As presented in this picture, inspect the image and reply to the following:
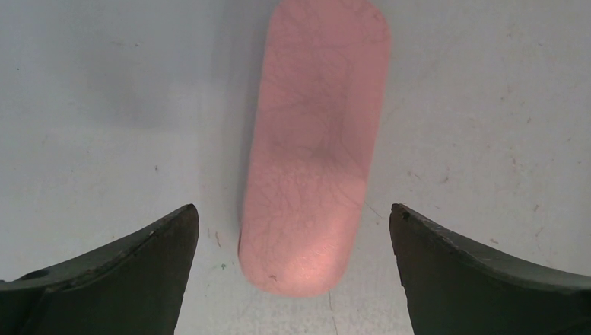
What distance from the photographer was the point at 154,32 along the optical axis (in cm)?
16.4

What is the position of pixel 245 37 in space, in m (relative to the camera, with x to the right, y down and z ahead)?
(-0.026, -0.068, 0.171)

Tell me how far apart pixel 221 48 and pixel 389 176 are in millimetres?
121

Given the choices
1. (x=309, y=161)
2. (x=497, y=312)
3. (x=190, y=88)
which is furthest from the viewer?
(x=190, y=88)

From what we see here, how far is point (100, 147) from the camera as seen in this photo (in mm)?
172

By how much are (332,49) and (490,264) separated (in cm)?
10.5

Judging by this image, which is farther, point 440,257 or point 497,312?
point 440,257

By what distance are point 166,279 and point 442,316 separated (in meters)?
0.09

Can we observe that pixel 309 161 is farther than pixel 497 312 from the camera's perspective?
Yes

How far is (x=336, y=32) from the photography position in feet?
0.47

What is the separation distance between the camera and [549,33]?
0.20 m

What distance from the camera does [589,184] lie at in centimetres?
22.4

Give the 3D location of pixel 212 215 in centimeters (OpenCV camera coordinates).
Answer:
(-4.8, 2.7, 18.9)

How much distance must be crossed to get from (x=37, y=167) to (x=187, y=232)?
0.10 metres

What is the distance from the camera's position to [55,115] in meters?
0.17

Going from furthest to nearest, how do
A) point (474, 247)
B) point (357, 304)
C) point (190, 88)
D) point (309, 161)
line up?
point (357, 304)
point (190, 88)
point (309, 161)
point (474, 247)

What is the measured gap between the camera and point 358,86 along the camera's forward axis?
150 mm

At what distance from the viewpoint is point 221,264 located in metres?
0.20

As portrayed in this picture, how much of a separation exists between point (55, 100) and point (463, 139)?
0.23 meters

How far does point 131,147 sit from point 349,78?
0.12 metres

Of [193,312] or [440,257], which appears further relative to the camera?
[193,312]

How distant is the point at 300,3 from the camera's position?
0.14 meters

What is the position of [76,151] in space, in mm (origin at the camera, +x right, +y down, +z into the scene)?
(-115, -8, 171)
